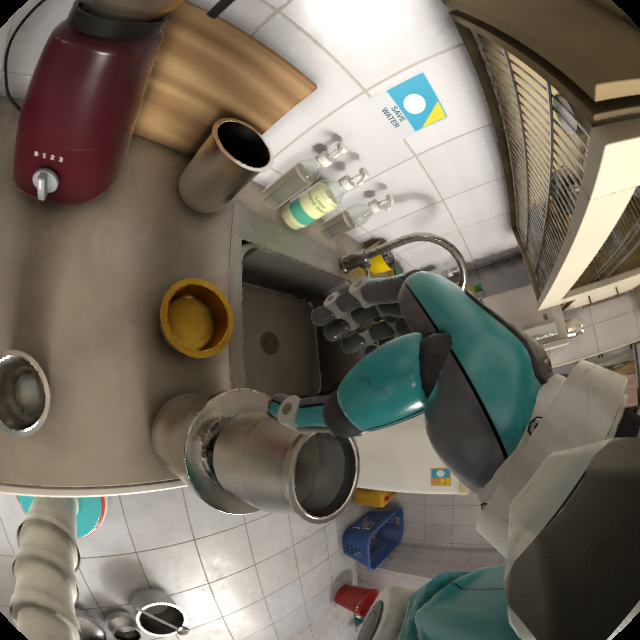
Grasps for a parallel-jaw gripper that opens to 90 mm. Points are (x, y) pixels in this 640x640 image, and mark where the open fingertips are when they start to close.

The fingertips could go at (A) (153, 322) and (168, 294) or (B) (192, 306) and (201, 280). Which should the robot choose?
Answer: B

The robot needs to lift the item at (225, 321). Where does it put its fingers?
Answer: [[167, 283], [179, 304]]

